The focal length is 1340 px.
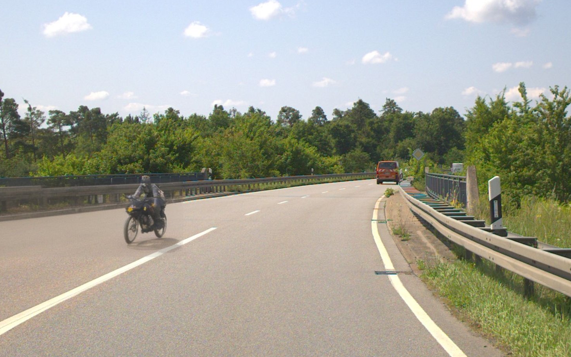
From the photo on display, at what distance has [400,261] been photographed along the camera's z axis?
20.5 metres

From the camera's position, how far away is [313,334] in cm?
1197

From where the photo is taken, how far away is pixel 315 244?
24991 mm

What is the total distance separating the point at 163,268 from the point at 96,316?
5917 mm

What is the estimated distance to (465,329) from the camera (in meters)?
12.4

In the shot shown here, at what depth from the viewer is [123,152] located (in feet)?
244

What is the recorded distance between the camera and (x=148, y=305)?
1414 centimetres

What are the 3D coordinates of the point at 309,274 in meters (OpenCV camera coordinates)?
(0.32, 1.31, 18.47)

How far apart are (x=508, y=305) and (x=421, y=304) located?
1.81 meters

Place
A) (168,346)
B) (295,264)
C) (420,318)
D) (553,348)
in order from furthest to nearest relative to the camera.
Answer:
(295,264) > (420,318) > (168,346) > (553,348)

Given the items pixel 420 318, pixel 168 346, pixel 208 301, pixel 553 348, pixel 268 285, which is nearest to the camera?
pixel 553 348

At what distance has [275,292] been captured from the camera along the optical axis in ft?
51.9

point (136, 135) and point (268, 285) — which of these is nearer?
point (268, 285)

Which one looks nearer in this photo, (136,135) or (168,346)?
(168,346)

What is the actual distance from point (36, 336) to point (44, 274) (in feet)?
21.4

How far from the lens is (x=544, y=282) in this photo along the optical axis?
459 inches

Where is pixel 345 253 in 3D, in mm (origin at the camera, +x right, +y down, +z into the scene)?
(1002, 1242, 22503)

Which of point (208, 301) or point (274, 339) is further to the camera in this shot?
point (208, 301)

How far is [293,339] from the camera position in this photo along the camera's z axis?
11.7 meters

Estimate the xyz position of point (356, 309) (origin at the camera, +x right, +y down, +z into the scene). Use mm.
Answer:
(744, 1365, 14100)

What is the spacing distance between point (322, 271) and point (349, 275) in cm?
83

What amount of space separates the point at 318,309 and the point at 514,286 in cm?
243

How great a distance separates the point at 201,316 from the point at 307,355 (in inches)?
111
